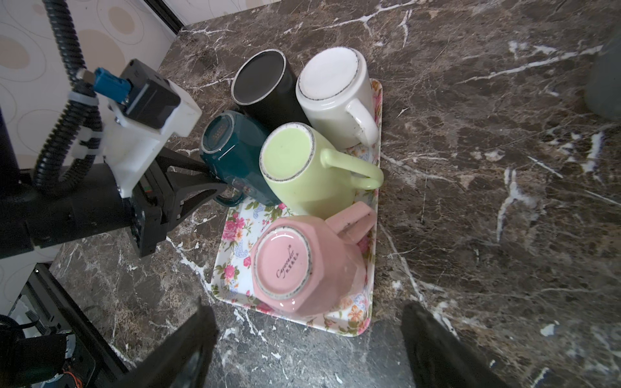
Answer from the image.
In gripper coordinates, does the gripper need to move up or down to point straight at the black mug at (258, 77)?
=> up
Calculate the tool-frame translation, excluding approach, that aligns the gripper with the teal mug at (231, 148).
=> left by 3.2 in, up by 1.0 in
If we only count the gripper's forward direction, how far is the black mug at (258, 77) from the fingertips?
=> 8.9 in
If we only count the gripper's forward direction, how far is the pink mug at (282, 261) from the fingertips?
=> 2.3 in
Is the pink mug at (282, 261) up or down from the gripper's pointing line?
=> down
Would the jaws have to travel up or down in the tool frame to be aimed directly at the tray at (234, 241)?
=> down
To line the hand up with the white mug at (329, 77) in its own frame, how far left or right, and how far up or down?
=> right by 0.8 in, up by 3.4 in
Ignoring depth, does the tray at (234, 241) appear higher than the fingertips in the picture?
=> yes
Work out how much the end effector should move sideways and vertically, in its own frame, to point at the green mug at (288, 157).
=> left by 0.8 in, up by 1.1 in
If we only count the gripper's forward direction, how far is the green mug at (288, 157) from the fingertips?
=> 4.8 in
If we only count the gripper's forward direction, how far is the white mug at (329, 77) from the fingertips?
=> 7.8 in
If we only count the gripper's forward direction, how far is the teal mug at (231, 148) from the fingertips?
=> 6.1 in
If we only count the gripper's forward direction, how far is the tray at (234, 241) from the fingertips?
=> 7.5 in
